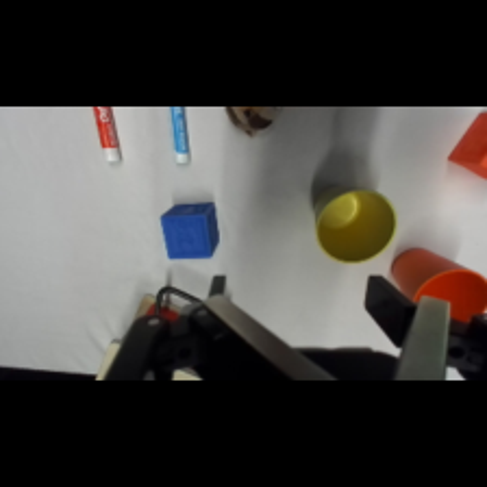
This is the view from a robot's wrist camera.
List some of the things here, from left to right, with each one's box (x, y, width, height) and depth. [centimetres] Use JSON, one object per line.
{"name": "red marker", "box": [93, 107, 29, 56], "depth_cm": 30.9}
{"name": "blue cube", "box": [161, 202, 59, 57], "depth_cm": 30.9}
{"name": "blue marker", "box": [170, 107, 21, 56], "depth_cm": 30.4}
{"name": "yellow cup", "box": [315, 187, 81, 76], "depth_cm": 33.1}
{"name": "orange cup", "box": [391, 248, 96, 76], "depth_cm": 29.9}

